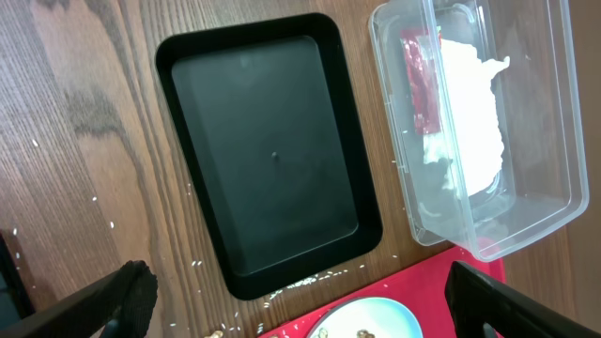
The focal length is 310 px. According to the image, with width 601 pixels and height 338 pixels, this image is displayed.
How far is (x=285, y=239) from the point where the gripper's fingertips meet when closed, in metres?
0.272

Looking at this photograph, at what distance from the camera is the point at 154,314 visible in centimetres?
32.6

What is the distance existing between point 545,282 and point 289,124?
0.520 m

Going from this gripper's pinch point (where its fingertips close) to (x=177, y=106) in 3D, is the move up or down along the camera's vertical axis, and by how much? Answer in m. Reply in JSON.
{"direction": "up", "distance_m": 0.099}

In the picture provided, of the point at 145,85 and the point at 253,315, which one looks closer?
the point at 145,85

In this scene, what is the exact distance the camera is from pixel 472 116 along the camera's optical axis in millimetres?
413

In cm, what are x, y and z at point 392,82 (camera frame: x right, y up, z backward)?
(11.6, 11.2, -38.8)

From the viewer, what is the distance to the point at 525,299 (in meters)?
0.067

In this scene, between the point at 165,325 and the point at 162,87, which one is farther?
the point at 165,325

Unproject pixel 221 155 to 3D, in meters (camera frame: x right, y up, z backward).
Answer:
(-0.087, 0.016, -0.333)

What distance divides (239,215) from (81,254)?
16.0cm

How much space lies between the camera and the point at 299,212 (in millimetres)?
365

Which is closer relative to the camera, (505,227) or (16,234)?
(16,234)

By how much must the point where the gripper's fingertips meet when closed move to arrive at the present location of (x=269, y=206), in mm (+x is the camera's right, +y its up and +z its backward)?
(-36, -8, -258)

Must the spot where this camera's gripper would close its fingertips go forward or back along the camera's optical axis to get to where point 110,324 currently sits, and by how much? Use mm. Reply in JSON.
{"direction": "back", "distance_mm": 18}

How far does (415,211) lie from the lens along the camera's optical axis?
0.415 metres

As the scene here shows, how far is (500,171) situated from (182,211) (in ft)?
1.436

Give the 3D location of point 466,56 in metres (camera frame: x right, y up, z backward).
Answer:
(0.219, 0.150, -0.401)

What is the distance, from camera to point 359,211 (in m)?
0.385

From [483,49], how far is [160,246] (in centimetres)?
48.1

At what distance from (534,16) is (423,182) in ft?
0.773

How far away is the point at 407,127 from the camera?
39.7 centimetres

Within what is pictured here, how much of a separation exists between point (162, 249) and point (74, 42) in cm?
21.9

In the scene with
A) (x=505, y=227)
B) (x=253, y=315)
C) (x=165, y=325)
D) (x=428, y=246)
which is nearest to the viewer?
(x=165, y=325)

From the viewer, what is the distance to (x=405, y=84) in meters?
0.389

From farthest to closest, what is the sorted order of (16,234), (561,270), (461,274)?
1. (561,270)
2. (16,234)
3. (461,274)

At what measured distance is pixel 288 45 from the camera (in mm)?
347
